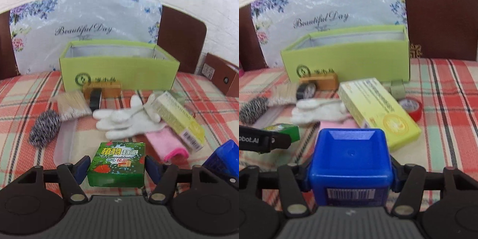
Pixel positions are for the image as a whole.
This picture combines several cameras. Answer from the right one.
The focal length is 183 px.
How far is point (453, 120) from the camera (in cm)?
25.2
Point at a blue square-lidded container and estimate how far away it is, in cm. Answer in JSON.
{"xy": [350, 159], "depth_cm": 11.1}
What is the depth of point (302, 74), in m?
0.40
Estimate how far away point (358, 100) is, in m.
0.24
